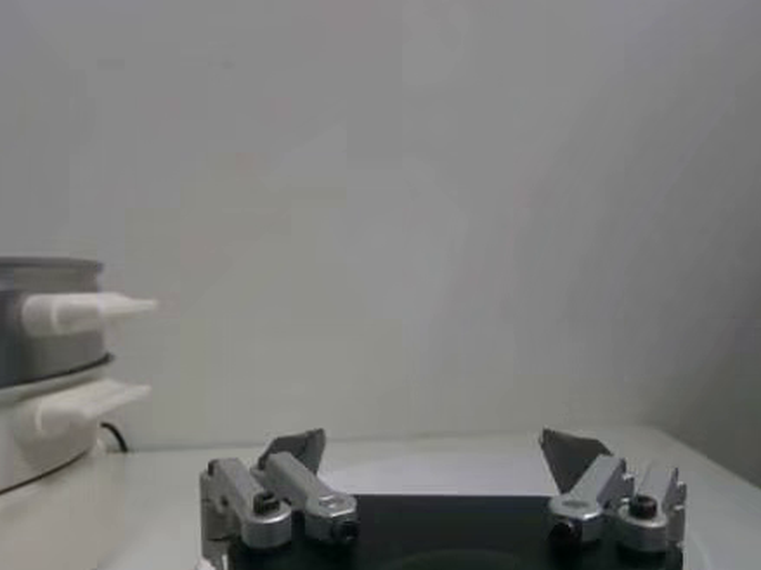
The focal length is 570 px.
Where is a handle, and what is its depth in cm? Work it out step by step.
Location: (58, 314)
Edges: (21, 317), (154, 307)
Size in the image = √((154 − 21)² + (317 − 307)²) = 133 px
Physical size ≈ 8.3 cm
Depth = focal length × physical size / size in the image = 570 × 8.3 / 133 = 35.6 cm
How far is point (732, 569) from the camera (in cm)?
39.2
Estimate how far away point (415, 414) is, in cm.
71.9
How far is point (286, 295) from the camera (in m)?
0.699
